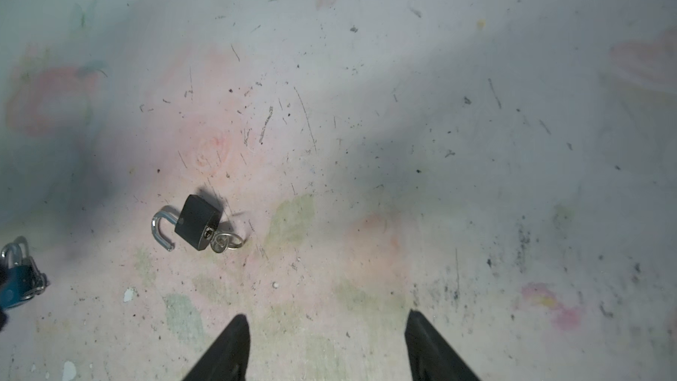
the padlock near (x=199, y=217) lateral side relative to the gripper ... left
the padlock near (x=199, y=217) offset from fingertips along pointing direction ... 4.0 in
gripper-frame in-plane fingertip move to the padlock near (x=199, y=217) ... left 3.7 in and down 0.9 in
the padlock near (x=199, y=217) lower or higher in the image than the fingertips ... higher
